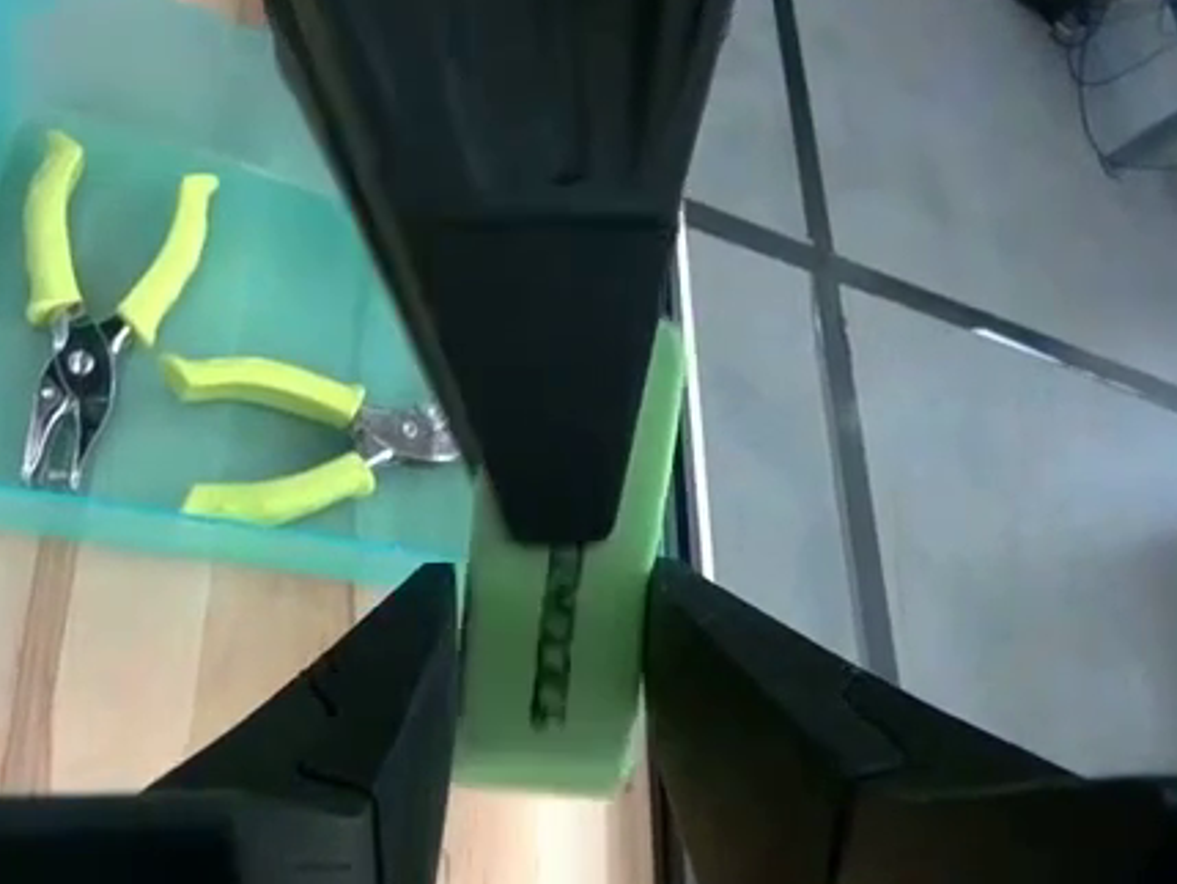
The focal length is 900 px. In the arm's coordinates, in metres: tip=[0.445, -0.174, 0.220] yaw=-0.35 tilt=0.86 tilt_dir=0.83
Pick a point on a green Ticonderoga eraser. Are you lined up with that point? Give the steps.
Green Ticonderoga eraser: pixel (552, 597)
Spot straight below the gripper: (562, 610)
Offset right in the image ≈ -0.006 m
Offset up in the image ≈ -0.001 m
Image right, in the arm's axes = (cos(yaw), sin(yaw)) = (cos(-0.35), sin(-0.35)) = (0.939, -0.343)
Image up, in the arm's axes = (-sin(yaw), cos(yaw)) = (0.343, 0.939)
Move = offset right · image right + offset up · image up = -0.006 · (0.939, -0.343) + (-0.001) · (0.343, 0.939) = (-0.006, 0.001) m
Goal = tip + move = (0.445, -0.174) + (-0.006, 0.001) = (0.439, -0.173) m
Length of the move = √((-0.006)² + 0.001²) = 0.006 m
Lined up (within 0.02 m)? 0.006 < 0.02, so yes
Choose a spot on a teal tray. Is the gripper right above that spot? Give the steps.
Teal tray: pixel (108, 64)
Spot straight below the gripper: (562, 610)
Offset right in the image ≈ -0.079 m
Offset up in the image ≈ 0.235 m
Image right, in the arm's axes = (cos(yaw), sin(yaw)) = (cos(-0.35), sin(-0.35)) = (0.939, -0.343)
Image up, in the arm's axes = (-sin(yaw), cos(yaw)) = (0.343, 0.939)
Move = offset right · image right + offset up · image up = -0.079 · (0.939, -0.343) + 0.235 · (0.343, 0.939) = (0.006, 0.248) m
Goal = tip + move = (0.445, -0.174) + (0.006, 0.248) = (0.451, 0.074) m
Length of the move = √(0.006² + 0.248²) = 0.248 m
Lined up (within 0.02 m)? 0.248 ≥ 0.02, so no
